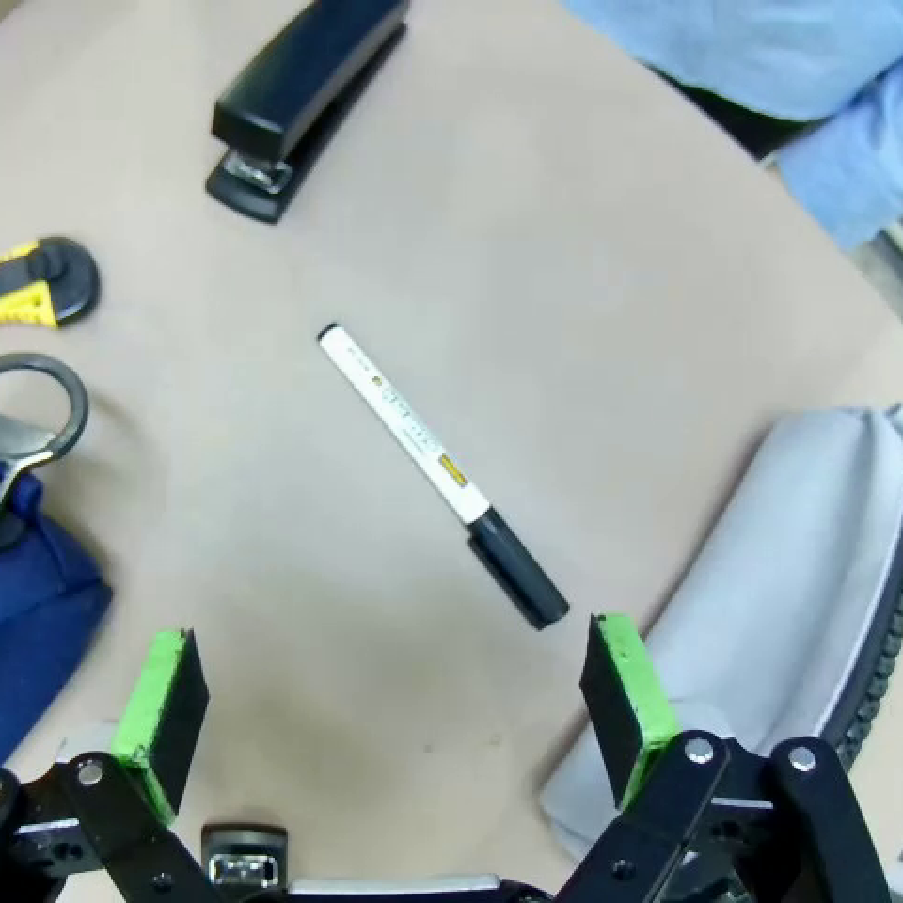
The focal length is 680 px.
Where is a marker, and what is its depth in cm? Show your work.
Location: (499, 550)
Opposite edges: (329, 328), (554, 620)
Apparent size = sqrt((554 - 329)^2 + (620 - 328)^2) = 369 px
Physical size: about 13.8 cm
Depth = focal length * physical size / apparent size = 680 * 13.8 / 369 = 25.4 cm
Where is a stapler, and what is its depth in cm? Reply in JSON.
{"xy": [279, 113], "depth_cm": 21.0}
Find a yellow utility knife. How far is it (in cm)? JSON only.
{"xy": [44, 283], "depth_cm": 23.1}
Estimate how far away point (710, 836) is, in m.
0.081
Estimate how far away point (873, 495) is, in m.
0.198
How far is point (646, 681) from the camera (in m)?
0.106
